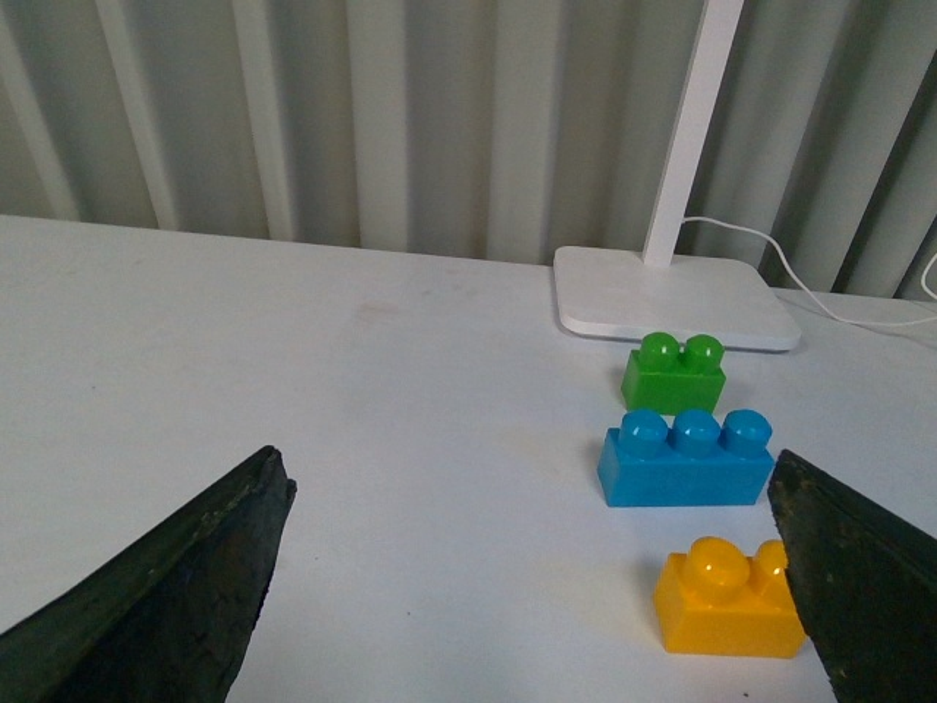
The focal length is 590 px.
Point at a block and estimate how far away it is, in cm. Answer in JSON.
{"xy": [694, 462], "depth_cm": 33.1}
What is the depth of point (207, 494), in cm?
8.2
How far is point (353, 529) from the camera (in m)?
0.33
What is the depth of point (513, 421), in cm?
41.1
